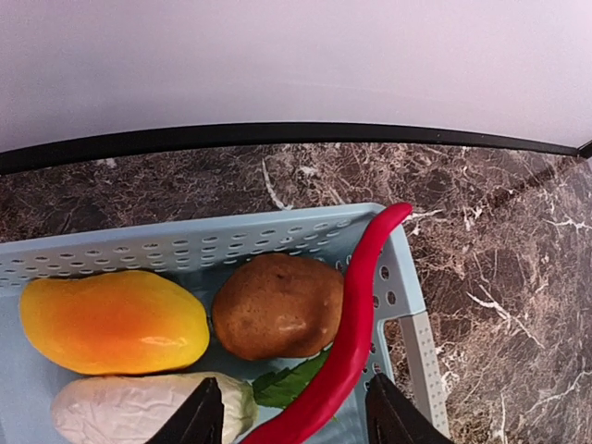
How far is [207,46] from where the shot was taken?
7.60 inches

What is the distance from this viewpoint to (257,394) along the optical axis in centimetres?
17.3

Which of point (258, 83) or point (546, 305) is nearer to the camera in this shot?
point (258, 83)

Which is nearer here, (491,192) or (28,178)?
(28,178)

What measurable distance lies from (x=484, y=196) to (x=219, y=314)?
0.326m

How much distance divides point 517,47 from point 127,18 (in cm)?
35.0

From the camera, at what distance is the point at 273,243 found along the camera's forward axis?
18.3cm

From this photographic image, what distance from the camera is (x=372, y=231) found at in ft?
0.534

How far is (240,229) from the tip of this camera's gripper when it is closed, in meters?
0.081

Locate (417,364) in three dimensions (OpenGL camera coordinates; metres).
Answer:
(0.070, -0.077, -0.151)

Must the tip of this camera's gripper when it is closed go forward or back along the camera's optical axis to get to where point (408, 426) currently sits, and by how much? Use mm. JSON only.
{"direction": "back", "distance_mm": 33}

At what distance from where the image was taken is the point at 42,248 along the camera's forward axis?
0.385 feet

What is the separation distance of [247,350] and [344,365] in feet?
0.192

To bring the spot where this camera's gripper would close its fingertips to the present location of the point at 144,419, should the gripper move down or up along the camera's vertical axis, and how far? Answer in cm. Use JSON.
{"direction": "down", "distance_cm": 4.7}

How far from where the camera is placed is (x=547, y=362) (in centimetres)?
28.2

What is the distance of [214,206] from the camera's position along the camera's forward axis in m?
0.234

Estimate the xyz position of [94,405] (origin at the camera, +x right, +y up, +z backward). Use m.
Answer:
(-0.104, -0.098, -0.129)

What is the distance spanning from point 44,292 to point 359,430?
236mm

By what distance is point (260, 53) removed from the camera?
0.211 meters

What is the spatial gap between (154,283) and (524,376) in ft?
1.272

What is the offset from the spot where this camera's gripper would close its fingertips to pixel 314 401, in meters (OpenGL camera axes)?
(0.010, -0.031, -0.043)

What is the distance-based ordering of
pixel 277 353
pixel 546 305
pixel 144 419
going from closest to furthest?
1. pixel 144 419
2. pixel 277 353
3. pixel 546 305

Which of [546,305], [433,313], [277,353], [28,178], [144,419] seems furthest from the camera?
[546,305]

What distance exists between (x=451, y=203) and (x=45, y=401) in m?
0.400

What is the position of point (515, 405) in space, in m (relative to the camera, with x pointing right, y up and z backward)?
(0.254, -0.203, -0.249)

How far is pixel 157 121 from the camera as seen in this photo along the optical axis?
25.1cm

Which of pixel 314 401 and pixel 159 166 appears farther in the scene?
pixel 159 166
